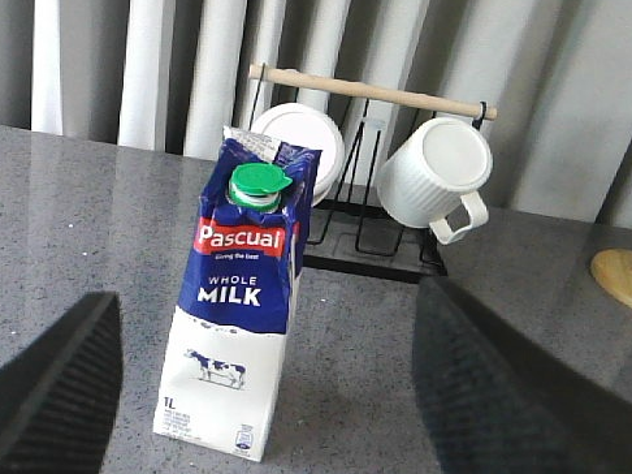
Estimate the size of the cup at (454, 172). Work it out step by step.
Physical size ≈ 11.7 cm
Edges: (403, 224), (486, 141)
Apparent size = √((486 − 403)² + (224 − 141)²) = 117 px
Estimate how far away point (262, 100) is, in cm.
73.2
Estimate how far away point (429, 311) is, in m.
0.11
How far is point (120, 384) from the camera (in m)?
0.11
